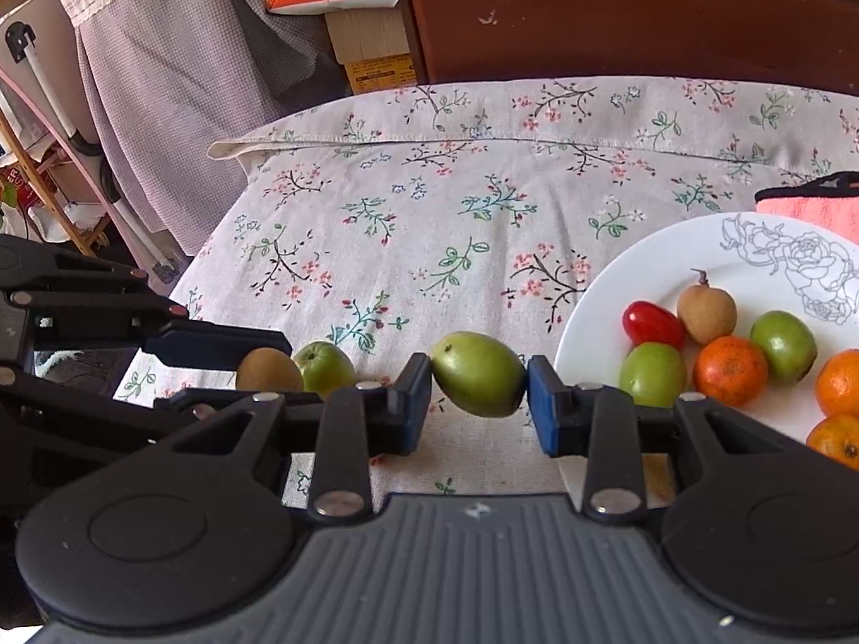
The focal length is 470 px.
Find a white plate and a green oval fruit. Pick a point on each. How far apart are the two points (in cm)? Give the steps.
White plate: at (796, 267), depth ≈ 20.3 cm
Green oval fruit: at (481, 375), depth ≈ 13.0 cm
Offset across the image ≈ 16.7 cm
Depth offset = 20.3 − 13.0 = 7.3 cm
Total distance = √(offset across the image² + depth offset²) = √(16.7² + 7.3²) = 18.2 cm
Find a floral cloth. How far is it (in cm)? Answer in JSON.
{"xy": [389, 221], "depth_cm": 29.0}
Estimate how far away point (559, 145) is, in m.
0.332
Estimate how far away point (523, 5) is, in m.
0.318
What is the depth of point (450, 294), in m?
0.246
